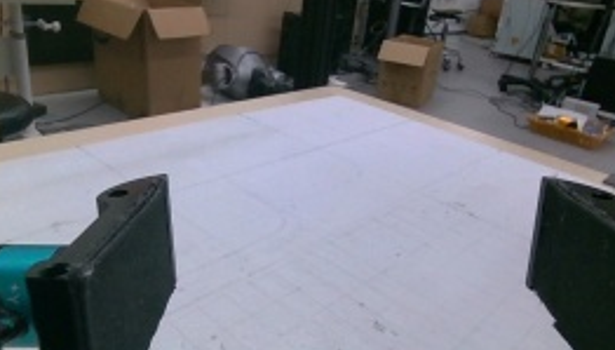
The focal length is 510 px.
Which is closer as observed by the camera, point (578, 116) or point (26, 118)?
point (26, 118)

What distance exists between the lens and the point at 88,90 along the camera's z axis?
9.004 feet

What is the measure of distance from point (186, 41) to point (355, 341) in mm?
2225

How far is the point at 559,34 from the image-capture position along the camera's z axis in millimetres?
3803

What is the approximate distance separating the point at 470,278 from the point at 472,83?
368.0cm

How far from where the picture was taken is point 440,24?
4528mm

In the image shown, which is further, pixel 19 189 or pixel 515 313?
pixel 19 189

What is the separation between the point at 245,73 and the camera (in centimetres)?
265.8

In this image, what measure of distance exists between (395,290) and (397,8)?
361.7 cm

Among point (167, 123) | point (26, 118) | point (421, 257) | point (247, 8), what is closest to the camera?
point (421, 257)

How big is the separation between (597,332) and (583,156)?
280.8 cm

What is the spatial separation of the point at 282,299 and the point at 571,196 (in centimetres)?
23.9

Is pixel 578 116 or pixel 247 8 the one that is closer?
pixel 578 116

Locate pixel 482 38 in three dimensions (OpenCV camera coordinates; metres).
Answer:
(1.843, -1.435, 5.397)

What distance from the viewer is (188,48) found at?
233.9 centimetres

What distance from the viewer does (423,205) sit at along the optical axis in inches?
17.87

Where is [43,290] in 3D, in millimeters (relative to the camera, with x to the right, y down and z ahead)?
(-32, 14, 62)

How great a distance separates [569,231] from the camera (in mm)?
92

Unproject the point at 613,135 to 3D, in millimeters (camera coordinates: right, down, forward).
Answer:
(1782, -232, 2966)

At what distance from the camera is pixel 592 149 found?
8.768 ft

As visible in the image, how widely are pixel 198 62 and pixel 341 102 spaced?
1826 mm

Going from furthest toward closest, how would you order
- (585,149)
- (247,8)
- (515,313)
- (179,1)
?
(247,8), (585,149), (179,1), (515,313)

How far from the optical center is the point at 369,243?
1.263 ft
